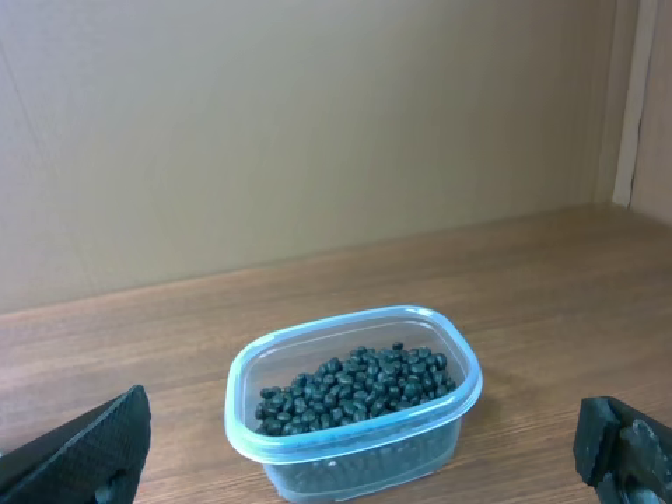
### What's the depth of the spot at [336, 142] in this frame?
59.4 cm

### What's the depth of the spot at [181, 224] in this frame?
60.7 cm

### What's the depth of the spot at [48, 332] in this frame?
55.1 cm

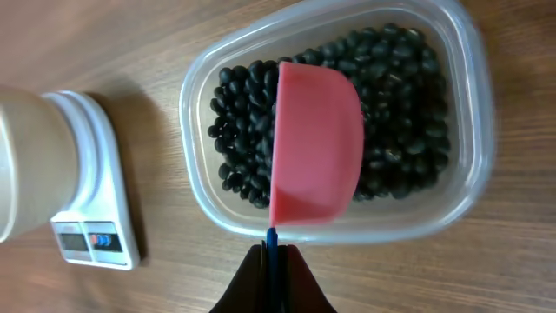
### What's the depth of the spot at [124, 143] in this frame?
33.0 cm

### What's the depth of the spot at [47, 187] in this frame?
26.9 cm

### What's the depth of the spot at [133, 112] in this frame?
31.7 cm

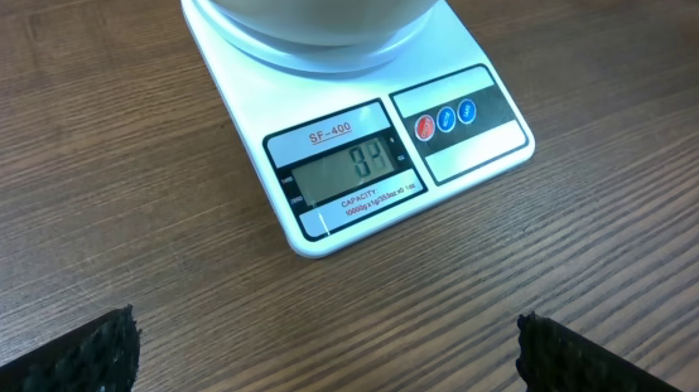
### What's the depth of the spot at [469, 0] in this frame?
29.6 cm

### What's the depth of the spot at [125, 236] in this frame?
18.9 cm

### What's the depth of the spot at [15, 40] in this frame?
21.5 cm

